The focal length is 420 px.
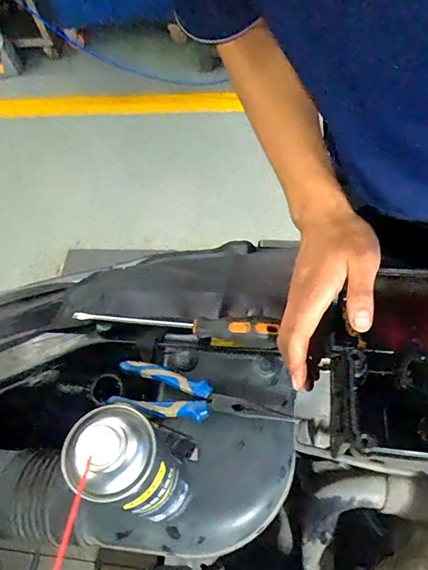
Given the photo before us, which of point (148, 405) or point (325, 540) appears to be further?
point (325, 540)

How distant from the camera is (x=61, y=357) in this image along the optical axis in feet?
1.640

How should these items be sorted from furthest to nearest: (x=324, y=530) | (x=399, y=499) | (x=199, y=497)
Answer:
(x=324, y=530)
(x=399, y=499)
(x=199, y=497)

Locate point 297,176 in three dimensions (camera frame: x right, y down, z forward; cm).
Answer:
(8.8, -11.3, 45.9)

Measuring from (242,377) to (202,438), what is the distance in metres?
0.078

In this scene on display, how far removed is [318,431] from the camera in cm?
52.0

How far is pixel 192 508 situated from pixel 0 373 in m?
0.272

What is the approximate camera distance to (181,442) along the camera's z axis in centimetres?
41.6

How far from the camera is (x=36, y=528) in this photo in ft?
1.343

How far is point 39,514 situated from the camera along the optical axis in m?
0.411

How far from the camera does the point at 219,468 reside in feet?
1.342

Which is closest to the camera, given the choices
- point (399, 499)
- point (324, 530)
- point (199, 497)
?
point (199, 497)

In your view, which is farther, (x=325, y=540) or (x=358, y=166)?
(x=325, y=540)

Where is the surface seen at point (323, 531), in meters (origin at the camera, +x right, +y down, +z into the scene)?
(0.139, 0.314, 0.513)

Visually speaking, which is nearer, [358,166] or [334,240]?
[334,240]

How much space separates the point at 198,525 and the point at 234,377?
0.149m

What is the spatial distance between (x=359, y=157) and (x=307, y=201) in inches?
2.95

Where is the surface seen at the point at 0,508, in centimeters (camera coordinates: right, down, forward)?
(-21.6, 22.7, 41.6)

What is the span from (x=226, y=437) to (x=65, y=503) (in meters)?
0.179

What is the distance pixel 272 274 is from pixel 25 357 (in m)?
0.443

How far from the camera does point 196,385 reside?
17.22 inches

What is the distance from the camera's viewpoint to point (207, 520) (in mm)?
386

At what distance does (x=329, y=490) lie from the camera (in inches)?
18.57
